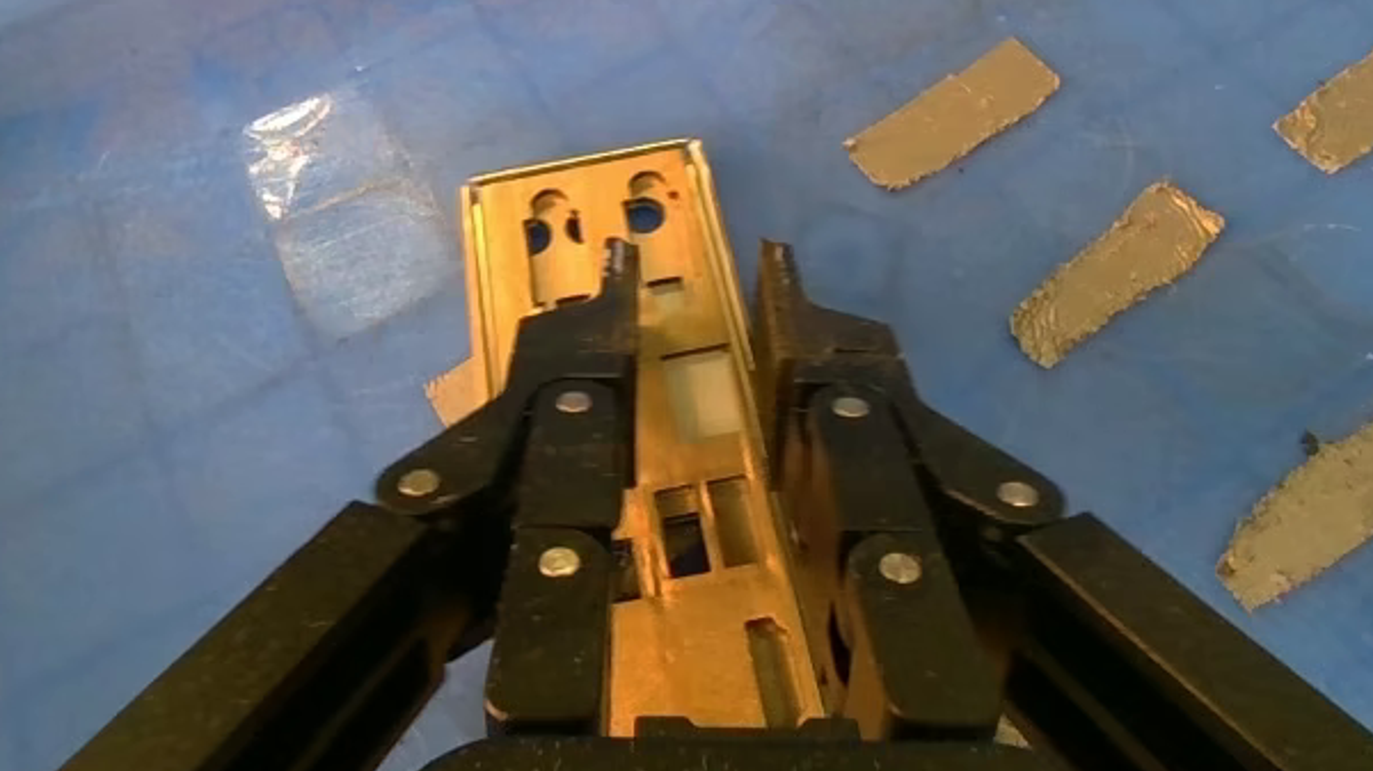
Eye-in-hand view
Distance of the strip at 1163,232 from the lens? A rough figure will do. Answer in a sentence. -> Measured from the camera, the strip at 1163,232 is 19 centimeters away.
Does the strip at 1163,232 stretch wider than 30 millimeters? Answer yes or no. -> No.
